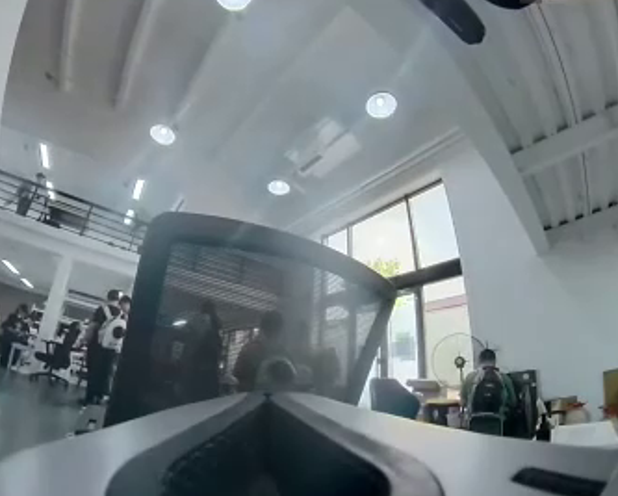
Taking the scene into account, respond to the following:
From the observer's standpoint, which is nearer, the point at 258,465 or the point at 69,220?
the point at 258,465

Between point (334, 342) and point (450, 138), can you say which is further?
point (450, 138)

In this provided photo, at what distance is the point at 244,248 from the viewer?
37.8cm

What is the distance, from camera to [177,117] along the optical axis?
474.7cm

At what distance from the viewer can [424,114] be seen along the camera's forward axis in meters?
4.418

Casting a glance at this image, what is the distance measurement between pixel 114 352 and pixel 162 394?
3639mm

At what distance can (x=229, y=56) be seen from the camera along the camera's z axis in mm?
3840

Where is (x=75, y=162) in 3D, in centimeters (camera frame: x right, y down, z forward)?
(-457.5, -176.4, 431.6)

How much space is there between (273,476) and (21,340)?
19.695ft

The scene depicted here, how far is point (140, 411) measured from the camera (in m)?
0.319

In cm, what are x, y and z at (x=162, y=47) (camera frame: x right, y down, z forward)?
(-228.6, -332.2, 362.8)

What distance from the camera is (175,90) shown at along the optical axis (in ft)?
14.113

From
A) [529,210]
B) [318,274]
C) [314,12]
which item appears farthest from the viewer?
[314,12]

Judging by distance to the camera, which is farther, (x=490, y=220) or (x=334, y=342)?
(x=490, y=220)

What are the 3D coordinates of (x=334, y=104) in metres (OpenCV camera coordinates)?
(0.477, -2.426, 4.502)

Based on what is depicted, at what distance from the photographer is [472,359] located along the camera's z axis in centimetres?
365.0

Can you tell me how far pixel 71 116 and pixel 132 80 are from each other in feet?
4.805

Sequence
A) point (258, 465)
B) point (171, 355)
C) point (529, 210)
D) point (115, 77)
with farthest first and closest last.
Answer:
point (115, 77) > point (529, 210) > point (171, 355) > point (258, 465)

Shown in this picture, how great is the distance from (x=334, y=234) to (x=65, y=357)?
6222 millimetres

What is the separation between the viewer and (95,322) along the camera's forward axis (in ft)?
10.041

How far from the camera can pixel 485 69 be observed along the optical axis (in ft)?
5.237

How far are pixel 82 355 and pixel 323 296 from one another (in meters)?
5.283

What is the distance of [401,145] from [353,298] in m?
5.187
